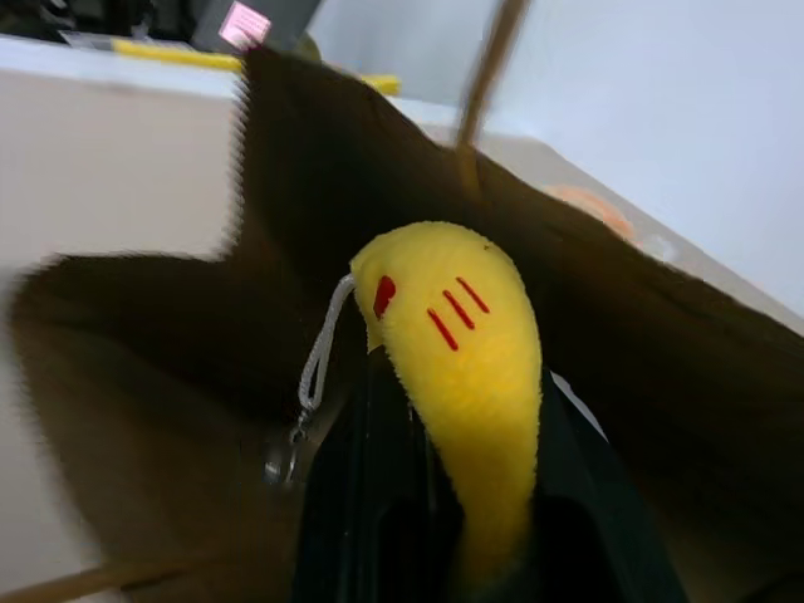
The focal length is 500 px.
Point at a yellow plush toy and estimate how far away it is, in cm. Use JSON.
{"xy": [466, 353], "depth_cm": 6.3}
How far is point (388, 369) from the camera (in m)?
0.069
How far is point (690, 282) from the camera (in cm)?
7.5
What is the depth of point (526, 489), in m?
0.057
